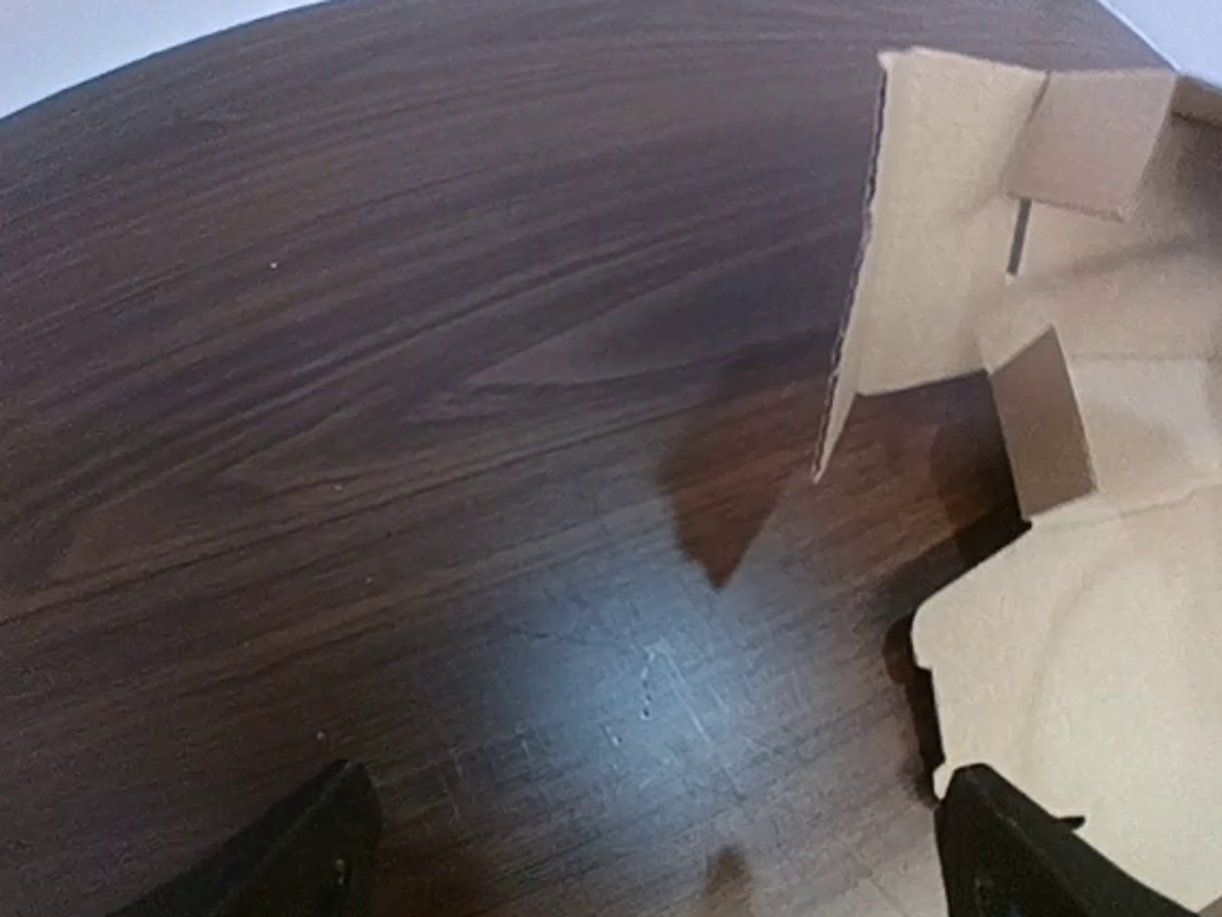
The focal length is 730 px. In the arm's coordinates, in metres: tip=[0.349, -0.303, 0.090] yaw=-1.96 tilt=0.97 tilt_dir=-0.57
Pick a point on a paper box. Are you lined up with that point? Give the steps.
Paper box: pixel (1125, 712)
Spot straight below the gripper: (576, 814)
Error right in the picture ≈ 0.172 m
Error up in the picture ≈ 0.018 m
Picture right, in the arm's axes = (cos(yaw), sin(yaw)) = (cos(-1.96), sin(-1.96)) = (-0.379, -0.925)
Picture up, in the arm's axes = (-sin(yaw), cos(yaw)) = (0.925, -0.379)
Move = error right × picture right + error up × picture up = 0.172 × (-0.379, -0.925) + 0.018 × (0.925, -0.379) = (-0.049, -0.166) m
New position = tip + move = (0.349, -0.303) + (-0.049, -0.166) = (0.300, -0.469) m
Distance to move = √((-0.049)² + (-0.166)²) = 0.173 m
Lined up (within 0.02 m)? 0.173 ≥ 0.02, so no
